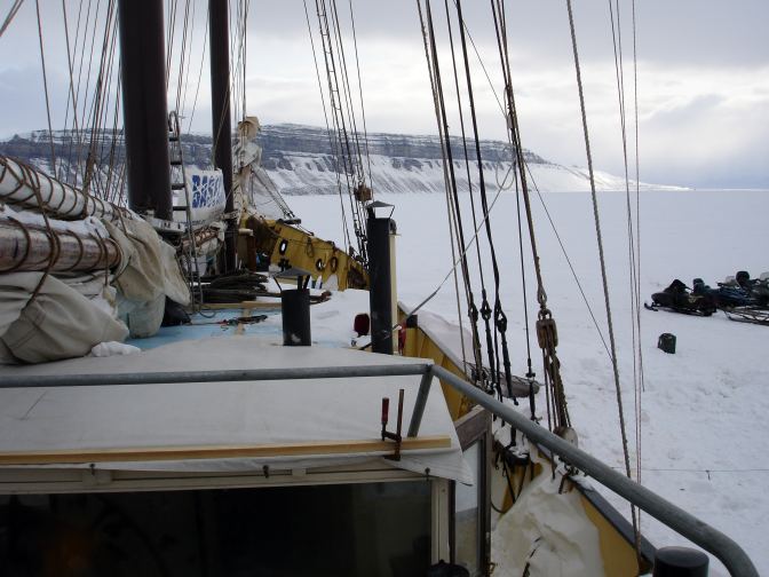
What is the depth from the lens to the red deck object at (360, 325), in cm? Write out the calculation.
Edge pixels: (361, 312), (361, 336)
Actual size parallel to the image plane ≈ 21.8 cm
Size in pixels = 336 − 312 = 24 px
Focal length ≈ 620 px
Depth = focal length × actual size / size in pixels = 620 × 21.8 / 24 = 563.2 cm
